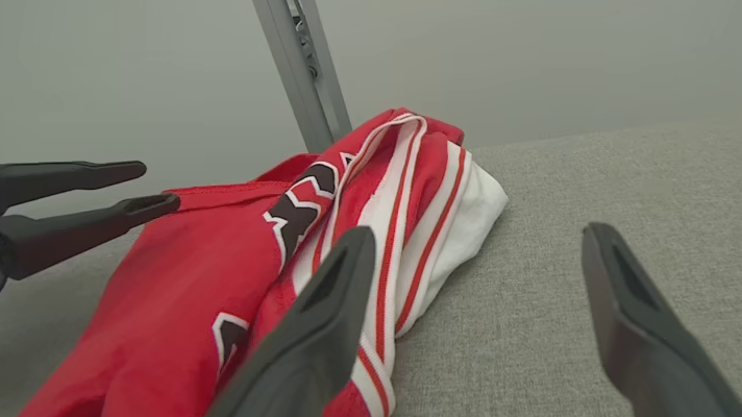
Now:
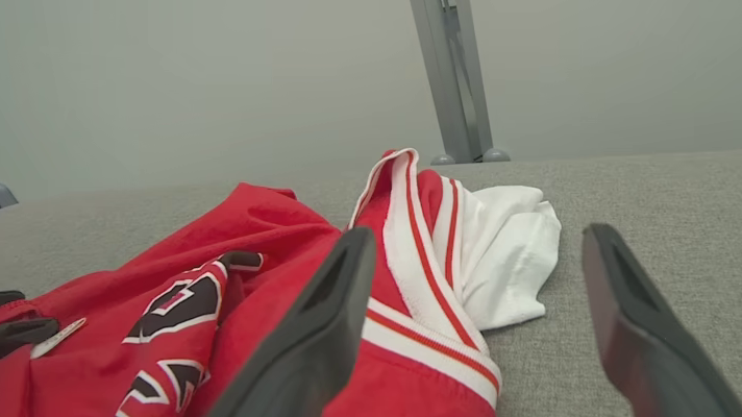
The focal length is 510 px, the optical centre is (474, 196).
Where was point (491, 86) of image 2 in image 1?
[349, 91]
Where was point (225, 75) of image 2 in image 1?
[59, 94]
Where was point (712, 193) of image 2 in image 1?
[525, 178]
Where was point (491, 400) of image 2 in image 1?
hidden
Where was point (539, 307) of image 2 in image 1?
hidden
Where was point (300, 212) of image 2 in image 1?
hidden
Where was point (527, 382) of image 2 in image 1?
hidden
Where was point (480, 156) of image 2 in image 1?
hidden
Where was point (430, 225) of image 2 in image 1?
moved
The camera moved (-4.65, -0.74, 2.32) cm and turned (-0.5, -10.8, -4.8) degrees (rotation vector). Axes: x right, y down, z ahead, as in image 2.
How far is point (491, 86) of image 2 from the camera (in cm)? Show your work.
In image 1: (349, 91)
Lens distortion: small
Corrected for the turn = (349, 91) rotated by (0.5, 10.8, 4.8) degrees = (456, 83)
Disparity in x = 456 - 491 = -35 px
Pixels from centre = 456 - 474 = -18 px
Depth = (focal length * move right - pixels from centre * move ahead) / disparity = (510 * (-4.65) - (-18) * 2.32) / (-35) = (-2371.5 - (-41.76)) / (-35) = -2329.74 / (-35) = 66.6 cm
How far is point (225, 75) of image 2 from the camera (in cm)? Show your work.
In image 1: (59, 94)
Lens distortion: too large to triangulate
Estimated depth ≈ 72.7 cm
